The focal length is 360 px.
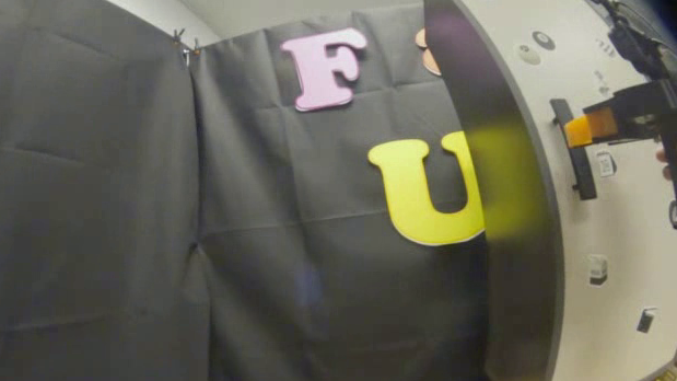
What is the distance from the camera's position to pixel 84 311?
1.695 ft

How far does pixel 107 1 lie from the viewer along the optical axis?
843 millimetres

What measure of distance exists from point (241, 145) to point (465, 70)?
717 mm

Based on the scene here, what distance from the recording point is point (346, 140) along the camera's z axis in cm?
103.2

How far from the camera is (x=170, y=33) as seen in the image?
1249 millimetres

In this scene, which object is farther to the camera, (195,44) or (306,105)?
(195,44)

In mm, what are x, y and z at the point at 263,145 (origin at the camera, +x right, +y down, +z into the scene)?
(-225, -160, 1053)

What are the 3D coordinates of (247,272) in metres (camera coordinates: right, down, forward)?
(-0.252, 0.263, 0.941)

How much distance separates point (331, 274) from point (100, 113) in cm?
78.3

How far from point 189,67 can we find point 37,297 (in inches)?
43.35

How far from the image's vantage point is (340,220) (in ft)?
3.16

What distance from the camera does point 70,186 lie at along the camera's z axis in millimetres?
574

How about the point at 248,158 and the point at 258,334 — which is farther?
the point at 248,158

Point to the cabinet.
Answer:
(546, 217)

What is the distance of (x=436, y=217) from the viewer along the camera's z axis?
91.6cm

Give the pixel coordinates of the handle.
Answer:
(573, 146)

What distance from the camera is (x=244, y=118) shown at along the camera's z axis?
3.570ft

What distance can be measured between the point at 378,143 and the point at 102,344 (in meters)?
0.92

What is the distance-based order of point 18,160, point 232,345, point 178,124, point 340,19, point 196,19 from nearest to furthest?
point 18,160, point 232,345, point 178,124, point 340,19, point 196,19
